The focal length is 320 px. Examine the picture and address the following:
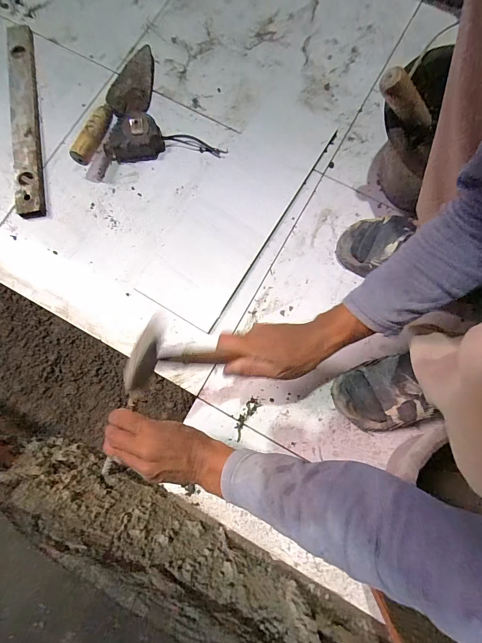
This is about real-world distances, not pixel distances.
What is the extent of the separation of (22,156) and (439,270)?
772 mm

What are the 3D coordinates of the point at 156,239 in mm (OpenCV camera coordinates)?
(-165, -159, 621)

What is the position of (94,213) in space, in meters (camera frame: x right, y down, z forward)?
(-0.292, -0.215, 0.637)

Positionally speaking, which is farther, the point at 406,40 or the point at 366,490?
the point at 406,40

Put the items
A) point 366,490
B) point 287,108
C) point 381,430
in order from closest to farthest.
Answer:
1. point 366,490
2. point 381,430
3. point 287,108

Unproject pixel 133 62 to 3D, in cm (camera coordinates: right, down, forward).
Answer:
(-23.6, -56.8, 69.9)

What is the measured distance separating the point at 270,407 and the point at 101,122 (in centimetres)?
61.6

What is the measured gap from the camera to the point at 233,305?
598mm

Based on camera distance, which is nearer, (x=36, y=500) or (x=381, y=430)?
(x=36, y=500)

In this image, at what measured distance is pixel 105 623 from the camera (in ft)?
0.83

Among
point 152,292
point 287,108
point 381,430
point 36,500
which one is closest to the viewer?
point 36,500

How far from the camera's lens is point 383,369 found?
518mm

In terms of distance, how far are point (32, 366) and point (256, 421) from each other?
1.374 feet

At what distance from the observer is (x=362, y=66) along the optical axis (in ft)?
2.31

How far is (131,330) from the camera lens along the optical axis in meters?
0.59

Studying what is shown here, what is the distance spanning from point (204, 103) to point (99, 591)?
81.3 centimetres

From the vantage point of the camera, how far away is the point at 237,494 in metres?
0.38

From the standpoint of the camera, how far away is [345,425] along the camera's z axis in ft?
1.83

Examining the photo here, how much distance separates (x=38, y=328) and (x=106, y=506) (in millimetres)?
351

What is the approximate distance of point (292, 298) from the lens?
599 millimetres

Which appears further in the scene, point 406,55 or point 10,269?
point 406,55

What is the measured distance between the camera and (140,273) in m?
0.61

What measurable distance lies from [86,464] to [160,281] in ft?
1.08
